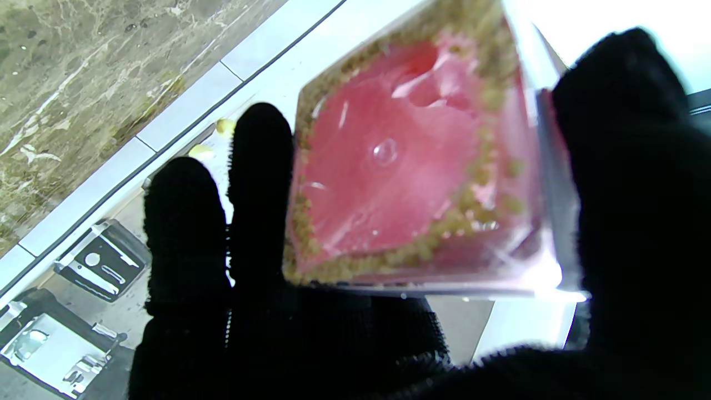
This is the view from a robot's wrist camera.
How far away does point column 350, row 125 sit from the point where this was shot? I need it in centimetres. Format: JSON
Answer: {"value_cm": 7.6}
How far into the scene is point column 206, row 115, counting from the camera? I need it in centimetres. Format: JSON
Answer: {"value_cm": 61.0}
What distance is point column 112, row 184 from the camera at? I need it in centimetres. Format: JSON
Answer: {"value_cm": 51.6}
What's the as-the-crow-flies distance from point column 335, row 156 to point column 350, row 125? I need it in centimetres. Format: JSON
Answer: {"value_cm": 0.8}
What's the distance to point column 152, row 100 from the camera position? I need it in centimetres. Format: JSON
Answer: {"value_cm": 41.1}
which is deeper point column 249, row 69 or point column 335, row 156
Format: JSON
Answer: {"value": "point column 249, row 69"}
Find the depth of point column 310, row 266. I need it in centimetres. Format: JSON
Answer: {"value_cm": 7.9}
